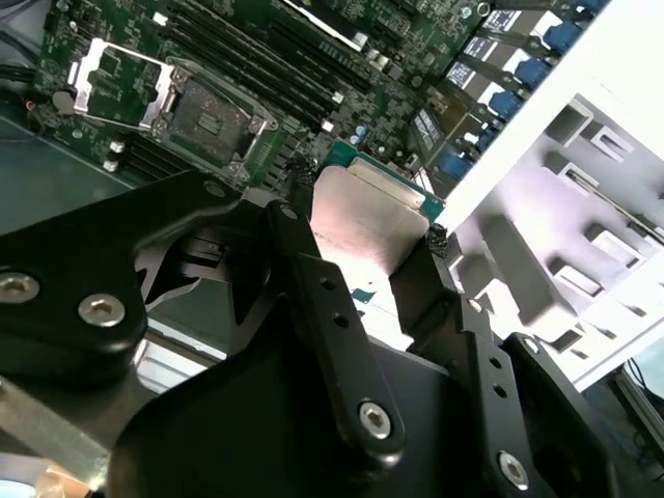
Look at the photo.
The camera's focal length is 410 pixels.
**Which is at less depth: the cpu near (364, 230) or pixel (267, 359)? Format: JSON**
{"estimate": "pixel (267, 359)"}

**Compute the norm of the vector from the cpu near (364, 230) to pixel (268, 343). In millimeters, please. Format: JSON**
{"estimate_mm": 75}

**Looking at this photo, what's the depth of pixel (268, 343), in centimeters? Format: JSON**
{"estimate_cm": 7.7}

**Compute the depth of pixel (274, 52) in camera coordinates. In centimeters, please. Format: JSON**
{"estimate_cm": 32.2}

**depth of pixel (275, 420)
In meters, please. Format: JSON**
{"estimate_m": 0.063}

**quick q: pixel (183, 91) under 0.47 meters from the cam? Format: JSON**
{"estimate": true}

